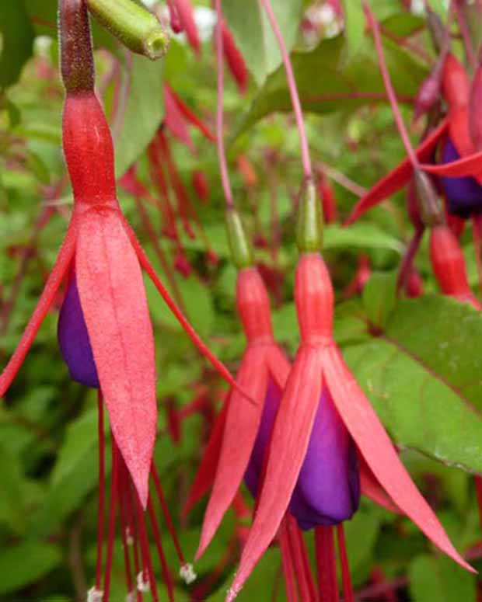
Measured along its longest side, the red sepal at (120, 335) is about 2 cm.
The green leaf at (337, 80) lies at roughly 15 cm from the camera.
From the look of it, the red sepal at (120, 335) is 10 cm from the camera.
